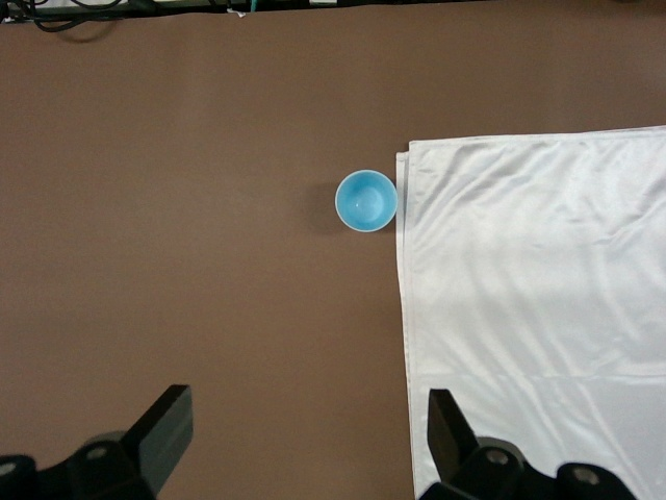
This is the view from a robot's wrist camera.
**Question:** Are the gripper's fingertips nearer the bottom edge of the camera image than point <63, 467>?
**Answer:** no

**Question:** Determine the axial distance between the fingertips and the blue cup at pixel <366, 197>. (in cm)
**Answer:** 42 centimeters

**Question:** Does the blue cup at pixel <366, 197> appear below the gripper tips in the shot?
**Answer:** no

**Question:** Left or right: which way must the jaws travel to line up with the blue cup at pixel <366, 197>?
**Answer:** right

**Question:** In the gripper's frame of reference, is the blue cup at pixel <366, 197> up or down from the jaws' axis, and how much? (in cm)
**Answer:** up: 11 centimeters

